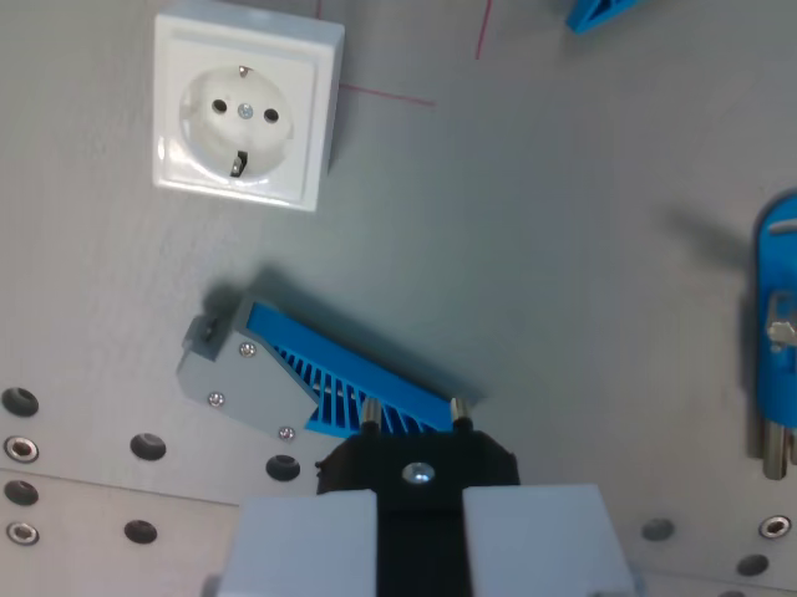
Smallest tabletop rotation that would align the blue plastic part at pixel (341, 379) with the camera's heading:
56 deg
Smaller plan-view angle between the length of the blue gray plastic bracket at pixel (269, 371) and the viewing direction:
59 deg
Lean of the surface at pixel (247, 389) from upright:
89 deg
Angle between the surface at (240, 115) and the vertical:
82 deg
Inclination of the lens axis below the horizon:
62 deg
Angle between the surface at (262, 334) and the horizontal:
89 deg
